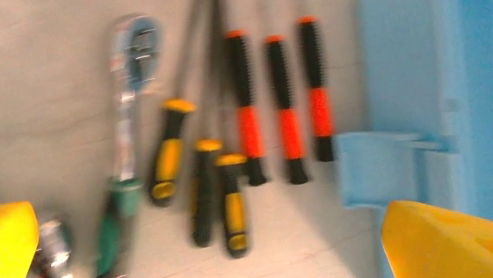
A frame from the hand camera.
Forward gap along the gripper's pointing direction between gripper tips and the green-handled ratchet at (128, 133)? 3.6 inches.
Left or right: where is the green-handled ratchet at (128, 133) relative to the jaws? Left.
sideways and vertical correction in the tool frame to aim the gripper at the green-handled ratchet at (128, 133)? 1.7 inches left, 1.3 inches down.
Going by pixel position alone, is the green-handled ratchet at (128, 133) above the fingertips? Yes.
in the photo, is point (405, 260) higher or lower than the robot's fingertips Lower.
